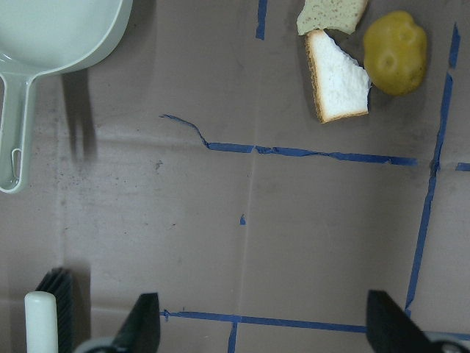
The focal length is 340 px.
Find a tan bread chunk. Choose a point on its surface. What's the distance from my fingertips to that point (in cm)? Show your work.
Where the fingertips would meet: pixel (261, 299), depth ≈ 16.0 cm
Tan bread chunk: pixel (341, 15), depth ≈ 40.0 cm
Forward = object depth - fingertip depth = 40.0 - 16.0 = 24.0 cm
Right of the fingertips ≈ 11.2 cm
Down from the fingertips ≈ -24.7 cm
Distance = √(forward² + right² + down²) = √(24.0² + 11.2² + (-24.7)²) = 36.2 cm
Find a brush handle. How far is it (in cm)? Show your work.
Location: (40, 303)
Edges: (25, 323), (56, 321)
Size in the image = √((56 - 25)² + (323 - 321)²) = 31 px
True size ≈ 3.9 cm
Distance from the camera = focal length · true size / size in the image = 340 · 3.9 / 31 = 42.8 cm
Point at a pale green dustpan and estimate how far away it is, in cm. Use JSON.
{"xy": [49, 37], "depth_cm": 42.2}
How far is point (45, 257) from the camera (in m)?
0.472
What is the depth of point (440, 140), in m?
0.432
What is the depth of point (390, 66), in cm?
38.0
